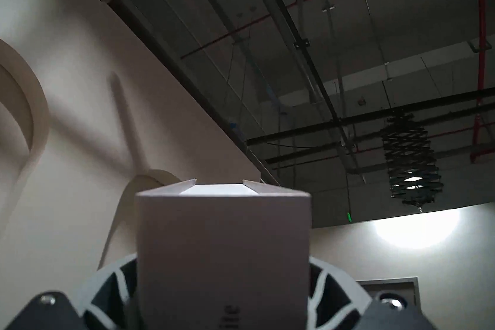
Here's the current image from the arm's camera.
- How far into the scene is the ceiling lamp located at (x=410, y=161), counting from the camera, in meters? Digits only.
= 1.84
- Tell me how wide the ceiling lamp located at (x=410, y=161) is. Give it in meters. Digits only.
= 0.31
